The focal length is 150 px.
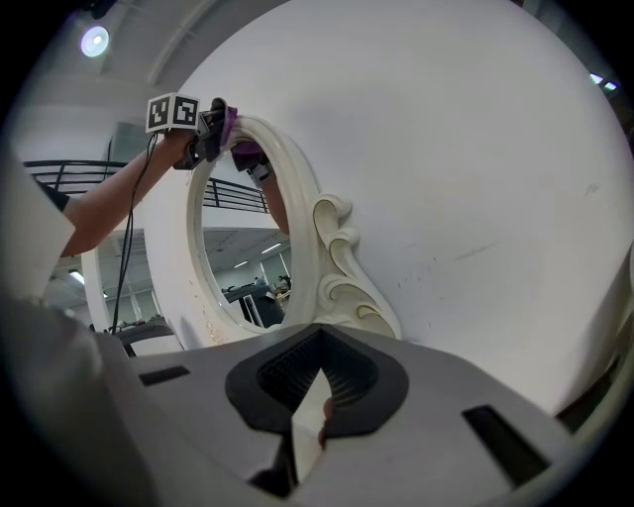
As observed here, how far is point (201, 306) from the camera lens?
18.16 inches

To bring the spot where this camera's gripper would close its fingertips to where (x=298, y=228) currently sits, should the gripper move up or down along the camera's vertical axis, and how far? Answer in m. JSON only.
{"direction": "up", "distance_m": 0.092}

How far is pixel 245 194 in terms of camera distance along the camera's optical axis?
12.083 ft

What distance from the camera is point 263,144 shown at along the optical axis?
0.244 m

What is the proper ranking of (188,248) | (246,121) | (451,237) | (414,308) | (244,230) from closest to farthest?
(451,237), (414,308), (246,121), (188,248), (244,230)

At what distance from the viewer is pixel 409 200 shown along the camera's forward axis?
0.202 metres

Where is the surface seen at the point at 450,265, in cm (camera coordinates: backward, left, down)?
(-18.9, -20.1, 2.0)

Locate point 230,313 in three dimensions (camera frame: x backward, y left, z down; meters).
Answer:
(-0.428, 0.294, 0.198)

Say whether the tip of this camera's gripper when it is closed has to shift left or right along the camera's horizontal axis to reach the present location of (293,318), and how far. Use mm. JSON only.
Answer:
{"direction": "left", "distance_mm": 41}

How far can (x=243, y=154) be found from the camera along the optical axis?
0.333 metres

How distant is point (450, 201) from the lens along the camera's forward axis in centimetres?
17.6

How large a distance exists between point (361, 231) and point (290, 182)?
0.140 meters

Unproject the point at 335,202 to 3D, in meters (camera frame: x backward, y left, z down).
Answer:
(-0.206, -0.022, -0.072)

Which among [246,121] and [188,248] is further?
[188,248]

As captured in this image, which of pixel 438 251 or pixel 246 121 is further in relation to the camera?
pixel 246 121

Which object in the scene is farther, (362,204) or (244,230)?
(244,230)

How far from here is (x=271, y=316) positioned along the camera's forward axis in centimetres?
114.3

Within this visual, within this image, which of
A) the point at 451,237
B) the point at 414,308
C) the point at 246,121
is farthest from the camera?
the point at 246,121

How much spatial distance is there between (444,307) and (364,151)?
0.291 m

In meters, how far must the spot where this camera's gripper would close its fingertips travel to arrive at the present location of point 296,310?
0.158

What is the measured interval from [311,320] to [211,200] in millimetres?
3616

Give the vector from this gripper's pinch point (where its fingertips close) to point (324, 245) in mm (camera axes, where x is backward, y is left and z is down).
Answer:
(-120, -14, -65)

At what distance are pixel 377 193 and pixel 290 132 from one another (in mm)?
224

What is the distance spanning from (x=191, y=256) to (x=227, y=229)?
3129 mm

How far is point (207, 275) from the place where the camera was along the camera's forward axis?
1.522ft

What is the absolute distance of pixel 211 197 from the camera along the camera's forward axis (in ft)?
8.997

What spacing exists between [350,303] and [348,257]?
7.2cm
